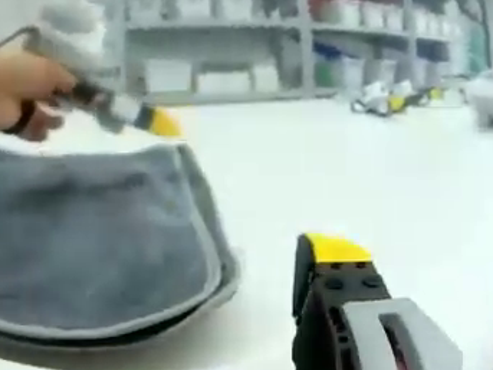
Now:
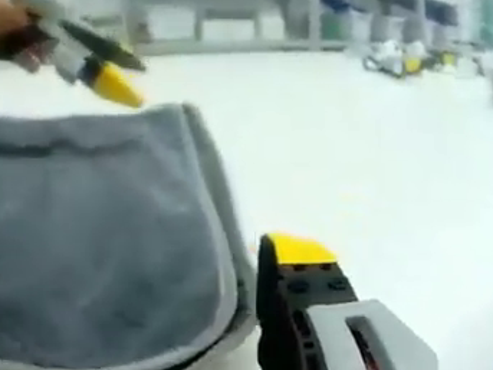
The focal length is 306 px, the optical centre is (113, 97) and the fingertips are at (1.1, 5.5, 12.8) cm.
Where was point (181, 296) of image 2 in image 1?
[173, 279]
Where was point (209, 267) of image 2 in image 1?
[197, 259]
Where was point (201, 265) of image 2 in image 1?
[191, 258]
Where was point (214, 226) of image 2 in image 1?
[202, 233]
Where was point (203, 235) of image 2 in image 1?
[193, 239]
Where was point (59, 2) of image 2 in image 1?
[84, 51]
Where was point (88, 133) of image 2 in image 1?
[92, 165]
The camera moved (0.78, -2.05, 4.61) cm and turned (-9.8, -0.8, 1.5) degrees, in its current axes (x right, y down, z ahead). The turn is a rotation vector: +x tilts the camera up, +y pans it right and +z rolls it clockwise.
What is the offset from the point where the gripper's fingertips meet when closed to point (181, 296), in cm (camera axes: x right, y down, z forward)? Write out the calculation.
In image 1: (173, 279)
Lens distortion: too large to triangulate
Depth by eye ~ 12.1 cm
Right of the camera ~ 3.2 cm
Down from the camera ~ 9.5 cm
From the fingertips = (right, down, depth) - fingertips = (3.2, 9.5, 12.1) - (1.1, 5.5, 12.8) = (2.1, 4.0, -0.7) cm
If I closed now, would that point be between the fingertips? no
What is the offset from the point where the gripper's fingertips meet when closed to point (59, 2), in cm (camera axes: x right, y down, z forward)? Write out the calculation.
In image 1: (84, 51)
Lens distortion: too large to triangulate
Depth by eye ~ 29.4 cm
Right of the camera ~ -5.4 cm
Down from the camera ~ -9.5 cm
From the fingertips = (right, down, depth) - fingertips = (-5.4, -9.5, 29.4) - (1.1, 5.5, 12.8) = (-6.5, -15.0, 16.6) cm
If I closed now, would that point be between the fingertips? no
